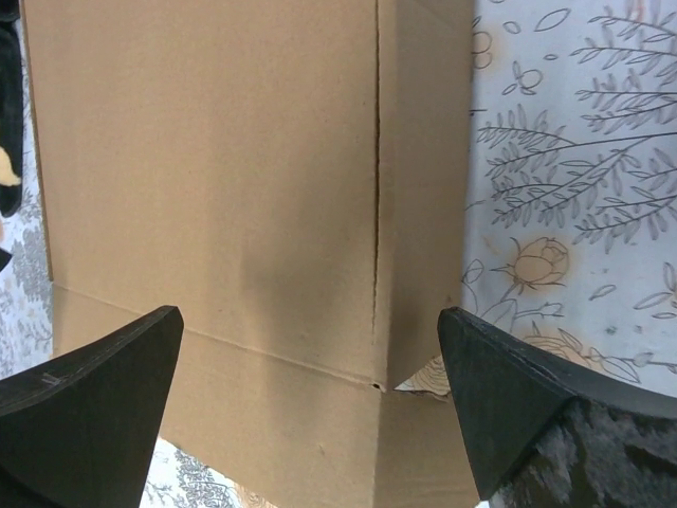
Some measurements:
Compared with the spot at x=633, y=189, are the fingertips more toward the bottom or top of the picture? bottom
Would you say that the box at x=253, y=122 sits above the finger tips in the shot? yes
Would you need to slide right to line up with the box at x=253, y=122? no
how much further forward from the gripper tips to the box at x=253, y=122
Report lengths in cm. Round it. 6 cm
